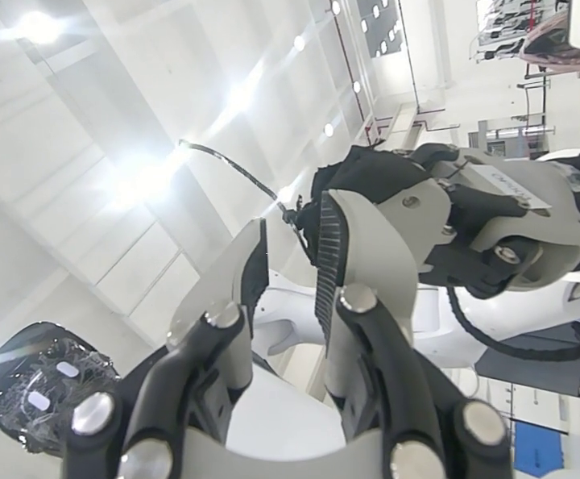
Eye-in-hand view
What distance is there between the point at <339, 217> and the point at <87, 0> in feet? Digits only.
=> 18.0
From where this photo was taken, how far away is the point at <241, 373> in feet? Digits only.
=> 0.3
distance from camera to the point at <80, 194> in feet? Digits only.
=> 15.0
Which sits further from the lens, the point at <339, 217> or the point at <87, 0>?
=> point at <87, 0>
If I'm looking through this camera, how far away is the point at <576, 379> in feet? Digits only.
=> 14.6
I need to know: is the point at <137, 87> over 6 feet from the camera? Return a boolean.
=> true
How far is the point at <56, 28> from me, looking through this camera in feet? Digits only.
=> 13.6
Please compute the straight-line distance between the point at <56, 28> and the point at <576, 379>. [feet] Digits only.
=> 24.7
